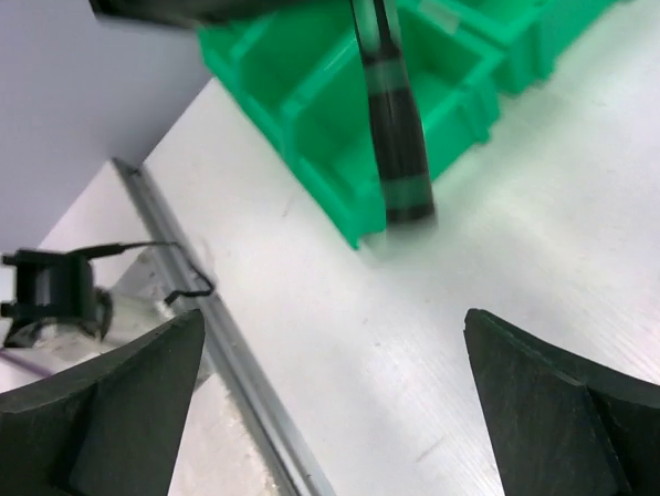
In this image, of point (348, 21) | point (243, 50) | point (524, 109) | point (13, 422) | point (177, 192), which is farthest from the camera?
point (177, 192)

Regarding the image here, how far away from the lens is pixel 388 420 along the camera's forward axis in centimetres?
34.2

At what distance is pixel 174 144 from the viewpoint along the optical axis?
59.3 cm

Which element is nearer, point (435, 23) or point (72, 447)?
point (72, 447)

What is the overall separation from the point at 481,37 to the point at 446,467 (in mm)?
311

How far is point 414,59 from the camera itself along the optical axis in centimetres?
40.0

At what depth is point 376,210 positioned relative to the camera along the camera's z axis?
0.351m

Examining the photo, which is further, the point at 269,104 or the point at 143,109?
the point at 143,109

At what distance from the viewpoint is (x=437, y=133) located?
1.053 feet

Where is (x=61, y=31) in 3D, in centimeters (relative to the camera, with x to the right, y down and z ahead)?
(-31.5, -25.4, 51.4)

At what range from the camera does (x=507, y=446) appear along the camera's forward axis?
0.111 metres

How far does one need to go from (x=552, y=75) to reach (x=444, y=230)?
0.511 ft

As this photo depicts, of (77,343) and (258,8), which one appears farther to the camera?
(77,343)

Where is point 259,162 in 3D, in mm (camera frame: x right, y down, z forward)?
(-81, -98, 501)

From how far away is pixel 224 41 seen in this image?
0.539m

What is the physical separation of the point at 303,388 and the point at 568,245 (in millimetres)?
248

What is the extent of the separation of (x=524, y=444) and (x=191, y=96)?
0.657 meters

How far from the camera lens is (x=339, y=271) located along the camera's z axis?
404mm

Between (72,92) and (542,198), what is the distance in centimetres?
56.9

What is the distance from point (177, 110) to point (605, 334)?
609mm

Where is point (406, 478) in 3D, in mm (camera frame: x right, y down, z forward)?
(58, 174, 323)

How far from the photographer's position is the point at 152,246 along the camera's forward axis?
1.743ft

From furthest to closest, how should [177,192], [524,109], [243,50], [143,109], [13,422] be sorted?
[143,109]
[177,192]
[243,50]
[524,109]
[13,422]
